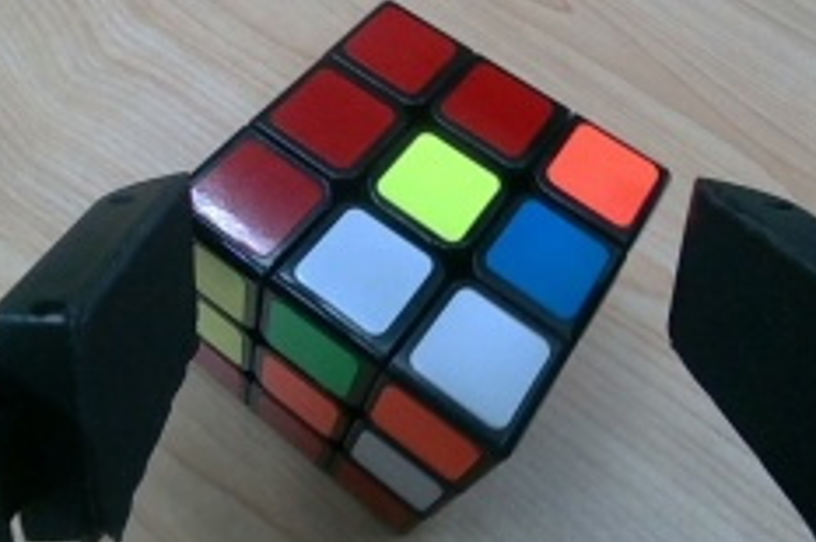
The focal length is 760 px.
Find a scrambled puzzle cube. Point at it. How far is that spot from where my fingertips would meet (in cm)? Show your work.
Where the fingertips would meet: pixel (419, 239), depth ≈ 11.2 cm
Scrambled puzzle cube: pixel (418, 204), depth ≈ 8.9 cm
Ahead = object depth - fingertip depth = 8.9 - 11.2 = -2.3 cm
Right of the fingertips ≈ -0.2 cm
Down from the fingertips ≈ -0.5 cm
Distance = sqrt(ahead^2 + right^2 + down^2) = sqrt((-2.3)^2 + (-0.2)^2 + (-0.5)^2) = 2.4 cm
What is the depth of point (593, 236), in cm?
9.0
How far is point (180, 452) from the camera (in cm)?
13.8
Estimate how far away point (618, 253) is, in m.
0.090
